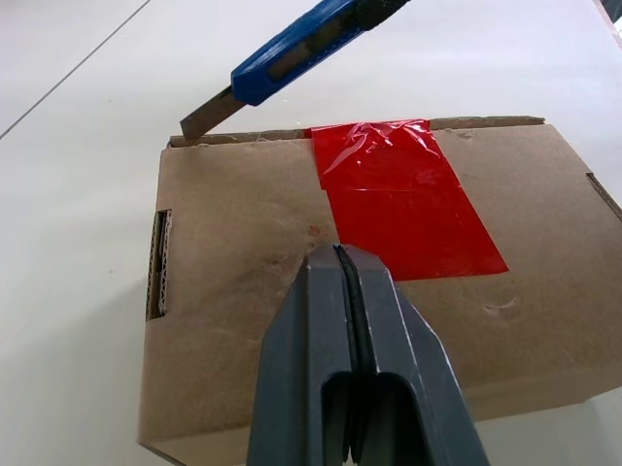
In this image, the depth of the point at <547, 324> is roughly 10 centimetres.
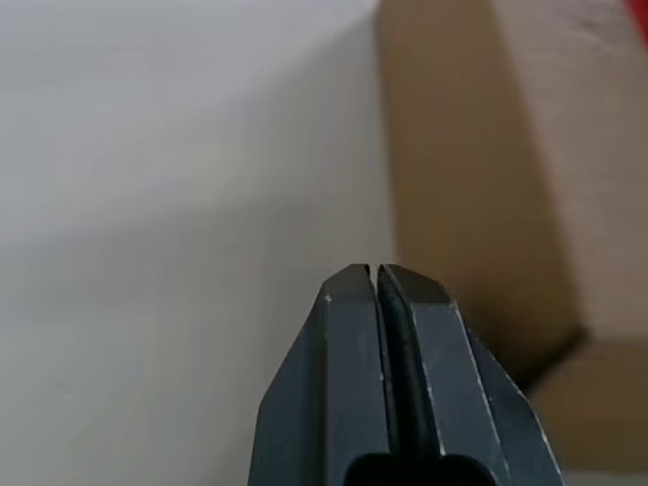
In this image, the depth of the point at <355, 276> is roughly 8 centimetres.
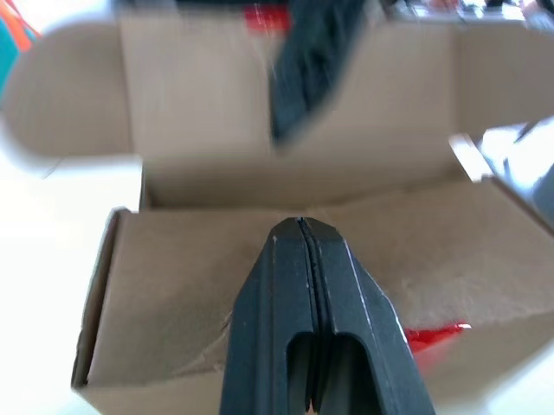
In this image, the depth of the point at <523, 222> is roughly 12 centimetres.
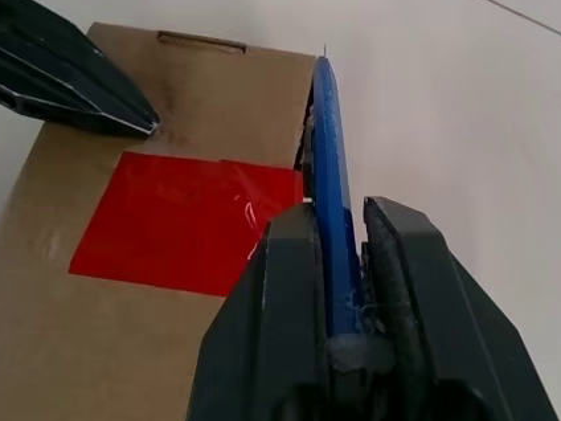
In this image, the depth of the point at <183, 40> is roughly 18 centimetres.
